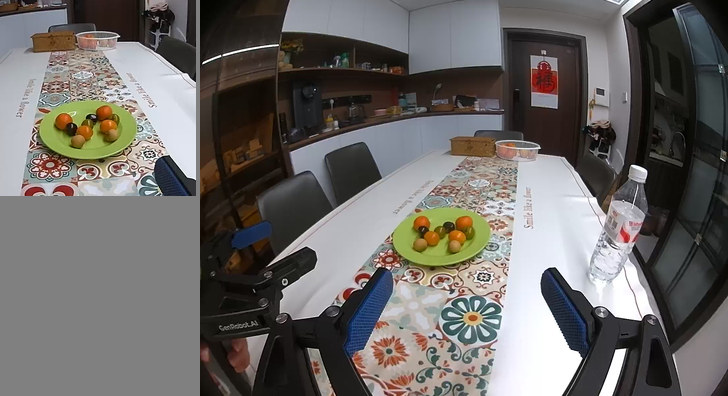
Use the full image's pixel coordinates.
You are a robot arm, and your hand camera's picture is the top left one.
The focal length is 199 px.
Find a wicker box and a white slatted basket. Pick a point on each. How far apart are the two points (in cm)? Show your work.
Wicker box: pixel (54, 41), depth ≈ 112.0 cm
White slatted basket: pixel (98, 40), depth ≈ 106.0 cm
Gap across the image ≈ 24.7 cm
Depth gap = 112.0 - 106.0 = 6.0 cm
Straight-line distance = sqrt(gap across the image^2 + depth gap^2) = sqrt(24.7^2 + 6.0^2) = 25.4 cm
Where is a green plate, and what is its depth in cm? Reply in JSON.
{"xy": [125, 122], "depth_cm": 45.0}
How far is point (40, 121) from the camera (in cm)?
50.1
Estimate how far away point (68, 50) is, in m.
1.14
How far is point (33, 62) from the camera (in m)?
0.98
